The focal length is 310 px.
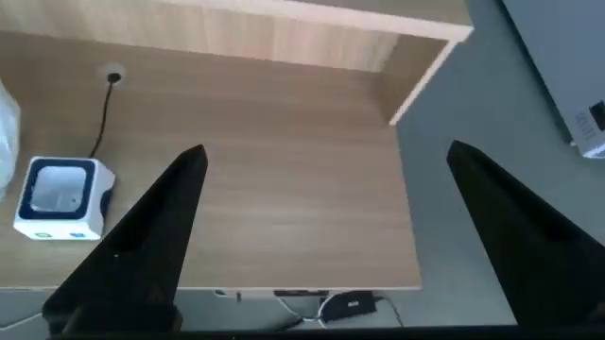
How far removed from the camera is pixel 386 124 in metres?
0.657

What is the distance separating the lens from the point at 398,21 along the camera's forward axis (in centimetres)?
41.3

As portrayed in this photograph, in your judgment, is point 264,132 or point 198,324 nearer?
point 264,132

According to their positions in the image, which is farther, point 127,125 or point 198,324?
point 198,324

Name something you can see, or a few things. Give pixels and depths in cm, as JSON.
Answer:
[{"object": "scanner", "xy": [61, 197], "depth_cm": 42.8}]

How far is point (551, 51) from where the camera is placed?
1713mm

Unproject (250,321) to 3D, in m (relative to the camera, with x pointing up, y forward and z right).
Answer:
(-0.545, 1.082, -0.177)

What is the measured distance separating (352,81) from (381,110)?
91 millimetres

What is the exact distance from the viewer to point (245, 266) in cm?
49.9

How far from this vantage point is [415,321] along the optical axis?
1223 mm

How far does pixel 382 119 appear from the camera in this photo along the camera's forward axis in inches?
25.95

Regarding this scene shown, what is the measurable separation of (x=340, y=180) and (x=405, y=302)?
929 mm

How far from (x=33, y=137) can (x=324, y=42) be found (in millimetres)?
544

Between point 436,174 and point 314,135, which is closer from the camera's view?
point 314,135

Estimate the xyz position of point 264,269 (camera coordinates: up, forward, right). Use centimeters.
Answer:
(-16.7, 50.3, -5.9)

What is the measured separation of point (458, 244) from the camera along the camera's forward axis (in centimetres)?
140.5

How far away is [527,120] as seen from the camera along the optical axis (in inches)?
69.23

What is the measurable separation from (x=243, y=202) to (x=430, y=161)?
1.243 metres
